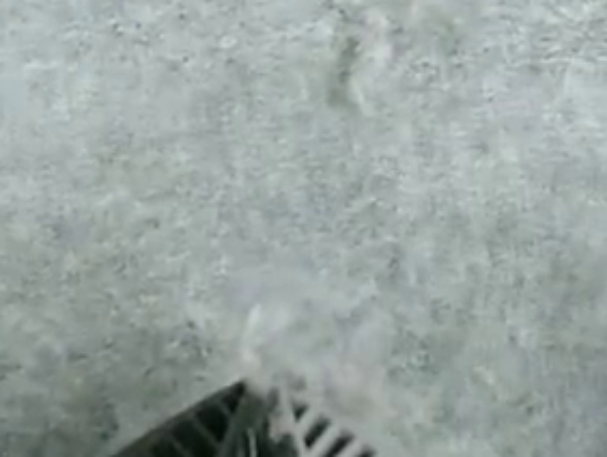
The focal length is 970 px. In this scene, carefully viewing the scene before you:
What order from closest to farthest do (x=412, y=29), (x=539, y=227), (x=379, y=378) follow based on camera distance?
(x=379, y=378) → (x=539, y=227) → (x=412, y=29)

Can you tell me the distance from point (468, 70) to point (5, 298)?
0.136 m

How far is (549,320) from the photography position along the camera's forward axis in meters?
0.216

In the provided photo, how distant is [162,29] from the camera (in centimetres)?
29.3

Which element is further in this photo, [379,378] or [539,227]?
[539,227]

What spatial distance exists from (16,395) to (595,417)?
12.7 centimetres

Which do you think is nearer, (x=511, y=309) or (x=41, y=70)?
(x=511, y=309)

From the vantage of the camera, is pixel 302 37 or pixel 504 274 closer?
pixel 504 274

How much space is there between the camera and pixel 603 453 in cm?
19.6

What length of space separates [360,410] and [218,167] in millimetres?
81

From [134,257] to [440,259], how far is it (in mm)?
75

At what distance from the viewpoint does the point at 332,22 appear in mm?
287

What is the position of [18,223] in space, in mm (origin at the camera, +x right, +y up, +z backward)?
(-73, 1, -250)

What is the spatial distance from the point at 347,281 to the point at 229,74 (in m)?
0.081

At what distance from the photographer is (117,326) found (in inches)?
8.96

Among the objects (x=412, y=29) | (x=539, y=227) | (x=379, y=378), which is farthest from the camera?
(x=412, y=29)

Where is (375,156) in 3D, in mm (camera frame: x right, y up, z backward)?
(19, 19, -252)

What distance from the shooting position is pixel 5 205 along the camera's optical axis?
0.255 meters

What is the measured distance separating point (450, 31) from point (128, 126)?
0.095 m

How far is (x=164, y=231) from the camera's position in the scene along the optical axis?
24.4 cm

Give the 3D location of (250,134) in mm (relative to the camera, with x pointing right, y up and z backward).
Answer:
(-14, 25, -261)

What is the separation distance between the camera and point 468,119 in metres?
0.257

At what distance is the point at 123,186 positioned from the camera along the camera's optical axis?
255 millimetres
